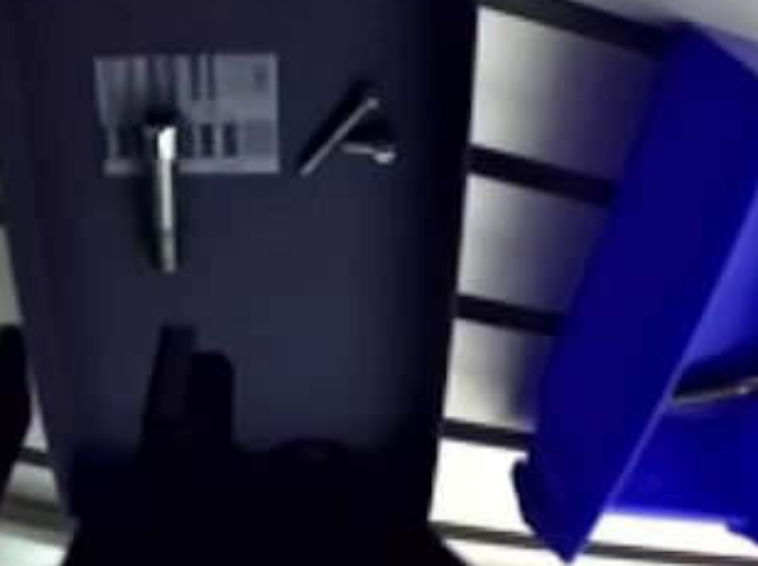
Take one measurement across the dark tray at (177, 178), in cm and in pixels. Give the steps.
True size ≈ 12.6 cm
Edges: (2, 175), (463, 185)
Size in the image = √((463 − 2)² + (185 − 175)²) = 461 px
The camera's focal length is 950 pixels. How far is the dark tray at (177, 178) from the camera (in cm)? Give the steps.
Distance from the camera = focal length × true size / size in the image = 950 × 12.6 / 461 = 26.0 cm
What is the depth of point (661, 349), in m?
0.227
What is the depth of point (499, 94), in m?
0.262
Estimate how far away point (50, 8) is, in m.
0.245
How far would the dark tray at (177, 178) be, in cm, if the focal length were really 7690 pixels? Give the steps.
Distance from the camera = focal length × true size / size in the image = 7690 × 12.6 / 461 = 210.2 cm
